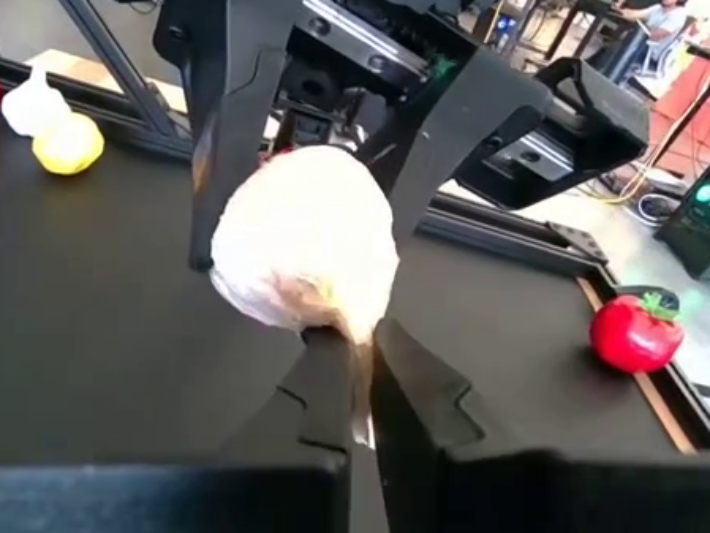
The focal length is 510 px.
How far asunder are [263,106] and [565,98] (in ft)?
0.318

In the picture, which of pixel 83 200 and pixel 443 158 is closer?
pixel 443 158

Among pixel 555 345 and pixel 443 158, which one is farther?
pixel 555 345

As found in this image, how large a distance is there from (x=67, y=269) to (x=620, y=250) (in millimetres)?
3188

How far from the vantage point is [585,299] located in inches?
23.04

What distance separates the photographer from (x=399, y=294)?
18.33 inches

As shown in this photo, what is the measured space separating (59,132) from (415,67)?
1.243 feet

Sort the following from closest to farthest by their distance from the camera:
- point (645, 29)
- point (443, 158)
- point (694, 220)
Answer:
point (443, 158) → point (694, 220) → point (645, 29)

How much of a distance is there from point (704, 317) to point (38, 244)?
3090 mm

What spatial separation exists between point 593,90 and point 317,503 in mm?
160

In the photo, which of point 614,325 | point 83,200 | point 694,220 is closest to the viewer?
point 83,200

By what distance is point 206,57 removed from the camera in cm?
13.3

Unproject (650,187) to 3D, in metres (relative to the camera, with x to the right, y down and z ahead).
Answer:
(1.986, -0.538, 3.710)

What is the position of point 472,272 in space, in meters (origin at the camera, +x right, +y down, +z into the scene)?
(0.118, 0.006, 0.545)

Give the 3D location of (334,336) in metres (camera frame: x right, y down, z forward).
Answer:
(-0.004, 0.014, 0.100)

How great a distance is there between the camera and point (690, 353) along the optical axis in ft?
7.823

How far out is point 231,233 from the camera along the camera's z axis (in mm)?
106

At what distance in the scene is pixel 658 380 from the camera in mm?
497

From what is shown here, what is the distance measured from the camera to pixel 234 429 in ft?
0.976

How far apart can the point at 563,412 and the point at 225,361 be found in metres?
0.269

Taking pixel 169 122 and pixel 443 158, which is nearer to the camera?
pixel 443 158

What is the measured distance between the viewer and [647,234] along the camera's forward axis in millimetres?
3380

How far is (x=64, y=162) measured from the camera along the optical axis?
41.3 centimetres
